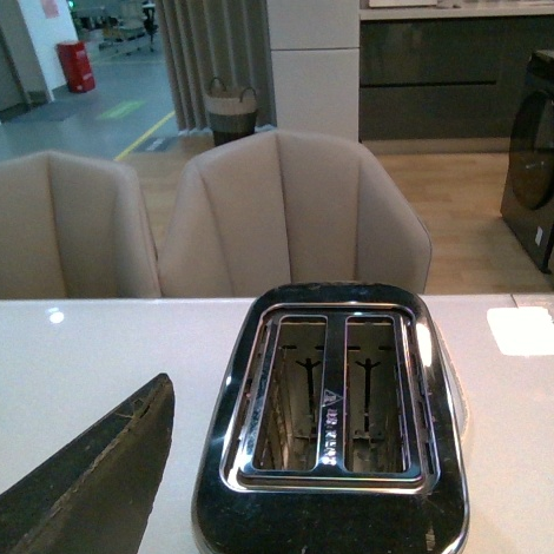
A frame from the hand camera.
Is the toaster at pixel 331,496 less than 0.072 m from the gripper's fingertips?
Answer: no
